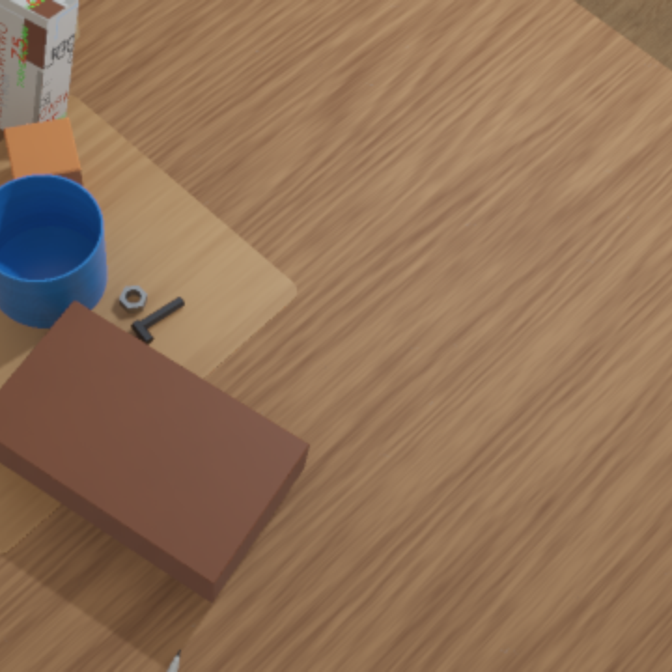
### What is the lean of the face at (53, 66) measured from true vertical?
~1°

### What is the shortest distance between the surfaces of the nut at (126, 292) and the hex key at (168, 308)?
~6 mm

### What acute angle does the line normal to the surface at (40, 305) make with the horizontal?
~1°

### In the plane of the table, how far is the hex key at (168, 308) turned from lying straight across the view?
~39°

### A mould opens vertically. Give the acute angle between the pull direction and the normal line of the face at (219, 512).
~0°

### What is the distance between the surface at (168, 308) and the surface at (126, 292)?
~31 mm

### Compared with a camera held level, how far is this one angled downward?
~61°

